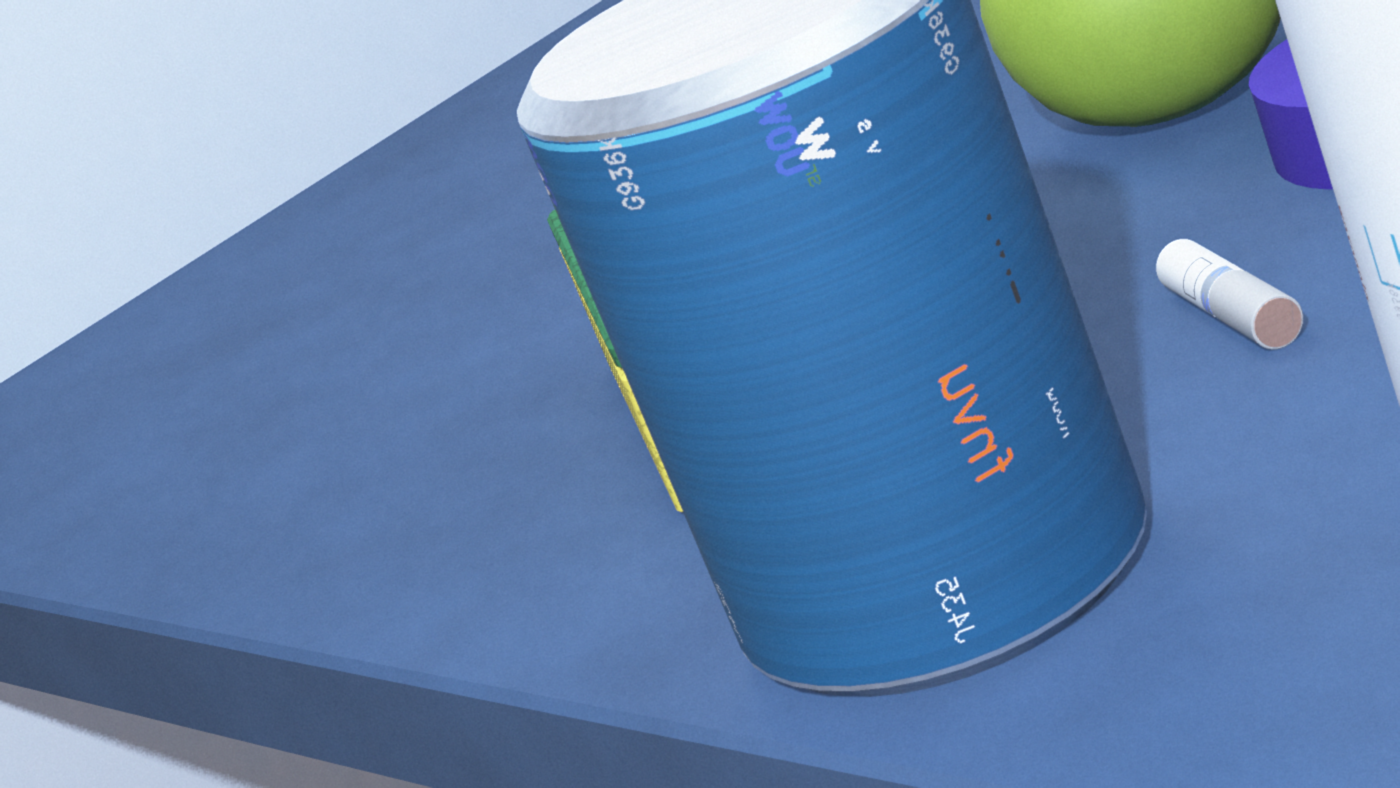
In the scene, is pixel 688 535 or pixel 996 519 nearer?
pixel 996 519

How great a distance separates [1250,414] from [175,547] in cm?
26.0

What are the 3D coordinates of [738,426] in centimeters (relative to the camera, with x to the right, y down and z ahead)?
(0.6, 0.5, 43.2)

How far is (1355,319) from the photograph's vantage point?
1.684 ft

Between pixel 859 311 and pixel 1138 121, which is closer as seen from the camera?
pixel 859 311

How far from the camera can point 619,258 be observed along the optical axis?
0.43 metres

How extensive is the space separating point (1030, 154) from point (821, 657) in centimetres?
23.7

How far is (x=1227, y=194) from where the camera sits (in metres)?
0.59

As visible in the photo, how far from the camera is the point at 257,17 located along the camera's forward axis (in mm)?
857

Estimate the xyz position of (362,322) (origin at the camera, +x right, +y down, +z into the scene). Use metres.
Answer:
(-0.089, -0.019, 0.729)

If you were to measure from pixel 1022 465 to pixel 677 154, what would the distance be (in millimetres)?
76

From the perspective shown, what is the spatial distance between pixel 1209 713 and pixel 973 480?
0.170 feet

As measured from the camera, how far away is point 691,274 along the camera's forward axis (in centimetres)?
42.1

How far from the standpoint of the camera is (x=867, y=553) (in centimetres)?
43.6

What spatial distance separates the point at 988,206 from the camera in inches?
16.84

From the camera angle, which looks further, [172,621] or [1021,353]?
[172,621]

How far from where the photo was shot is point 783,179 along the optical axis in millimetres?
411
